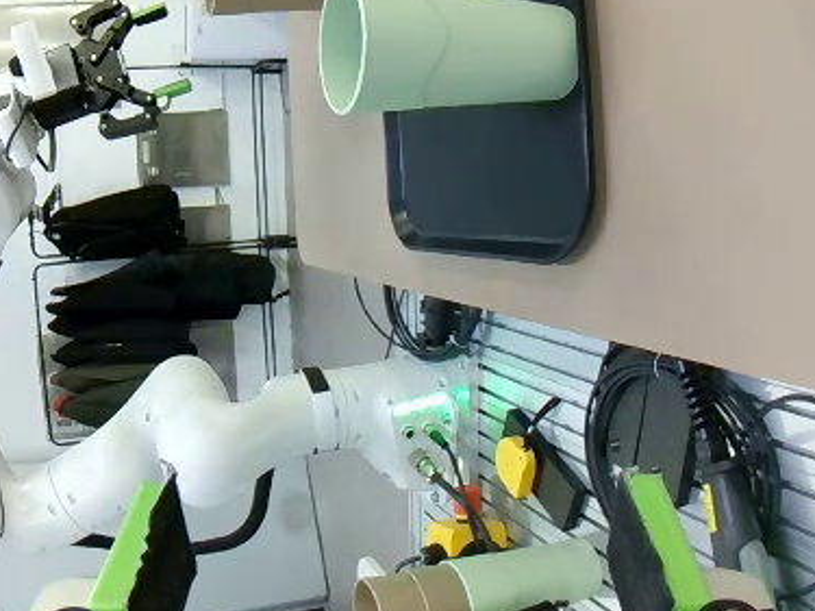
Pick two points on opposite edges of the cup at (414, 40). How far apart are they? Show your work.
Real size ≈ 16.9 cm
Opposite edges: (321, 46), (574, 30)
Apparent size = √((574 - 321)² + (46 - 30)²) = 254 px
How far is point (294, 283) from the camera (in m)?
4.38
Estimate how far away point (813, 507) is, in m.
0.50
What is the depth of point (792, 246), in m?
0.35
